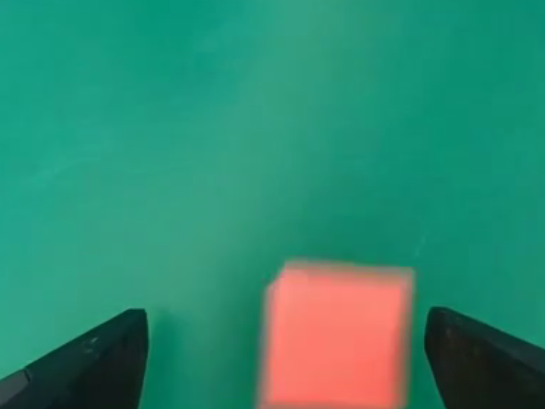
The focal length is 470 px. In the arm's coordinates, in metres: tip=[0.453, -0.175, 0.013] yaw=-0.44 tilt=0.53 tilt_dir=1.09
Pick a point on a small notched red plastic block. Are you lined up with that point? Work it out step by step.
Small notched red plastic block: at (340, 306)
Spot straight below the gripper: (285, 335)
Error right in the image ≈ 0.012 m
Error up in the image ≈ 0.007 m
Image right, in the arm's axes = (cos(yaw), sin(yaw)) = (cos(-0.44), sin(-0.44)) = (0.905, -0.426)
Image up, in the arm's axes = (-sin(yaw), cos(yaw)) = (0.426, 0.905)
Move = error right × image right + error up × image up = 0.012 × (0.905, -0.426) + 0.007 × (0.426, 0.905) = (0.014, 0.001) m
Goal = tip + move = (0.453, -0.175) + (0.014, 0.001) = (0.467, -0.174) m
Distance to move = √(0.014² + 0.001²) = 0.014 m
Lined up (within 0.02 m)? 0.014 < 0.02, so yes
